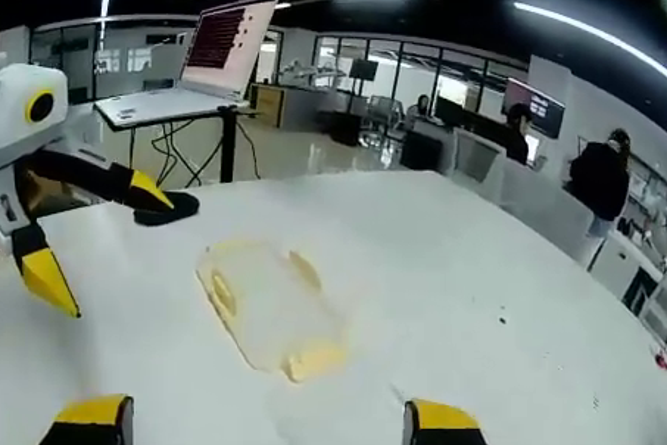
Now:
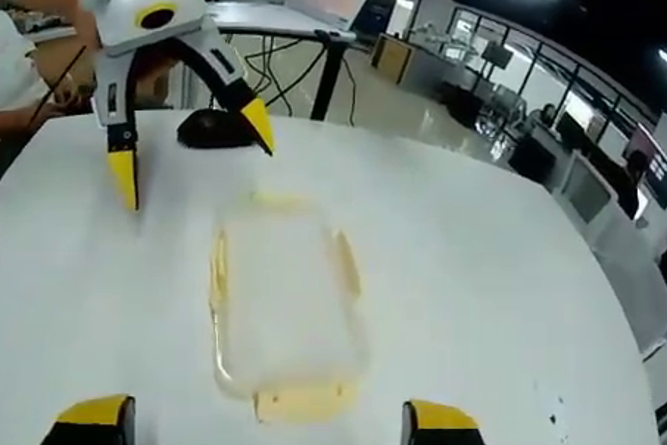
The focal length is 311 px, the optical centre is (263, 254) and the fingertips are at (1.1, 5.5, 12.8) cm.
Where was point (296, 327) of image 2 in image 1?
[288, 319]
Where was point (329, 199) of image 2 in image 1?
[271, 235]
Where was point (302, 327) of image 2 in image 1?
[292, 318]
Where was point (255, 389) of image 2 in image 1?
[281, 363]
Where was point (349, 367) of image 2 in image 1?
[336, 332]
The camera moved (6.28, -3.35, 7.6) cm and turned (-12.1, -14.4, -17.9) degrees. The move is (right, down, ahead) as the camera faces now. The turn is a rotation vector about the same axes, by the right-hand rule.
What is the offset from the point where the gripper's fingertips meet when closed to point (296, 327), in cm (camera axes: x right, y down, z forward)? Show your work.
Same point in image 1: (288, 319)
Lens distortion: small
Without the rotation = (288, 319) rotated by (12.1, 14.4, 17.9) degrees = (355, 272)
Disparity in x = 355 − 296 = 59 px
Pixels from centre = 355 − 263 = 92 px
Depth = (focal length × move right − pixels from centre × move ahead) / disparity = (311 × 6.28 − 92 × 7.6) / 59 = (1953.08 − 699.2) / 59 = 1253.88 / 59 = 21.3 cm
Right of the camera = (x − centre x) × depth / focal length = (296 − 263) × 21.3 / 311 = 2.3 cm
Down from the camera = (y − centre y) × depth / focal length = (327 − 254) × 21.3 / 311 = 5.0 cm
From the fingertips = (right, down, depth) − fingertips = (2.3, 5.0, 21.3) − (1.1, 5.5, 12.8) = (1.2, -0.5, 8.5) cm
Between the fingers? no
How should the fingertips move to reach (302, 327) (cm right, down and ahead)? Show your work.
Same point in image 1: (292, 318)
Lens distortion: small
Without the rotation = (292, 318) rotated by (12.1, 14.4, 17.9) degrees = (360, 272)
Disparity in x = 360 − 302 = 58 px
Pixels from centre = 360 − 263 = 97 px
Depth = (focal length × move right − pixels from centre × move ahead) / disparity = (311 × 6.28 − 97 × 7.6) / 58 = (1953.08 − 737.2) / 58 = 1215.88 / 58 = 21.0 cm
Right of the camera ≈ 2.7 cm
Down from the camera ≈ 5.1 cm
From the fingertips = (right, down, depth) − fingertips = (2.7, 5.1, 21.0) − (1.1, 5.5, 12.8) = (1.6, -0.4, 8.2) cm
Between the fingers? no
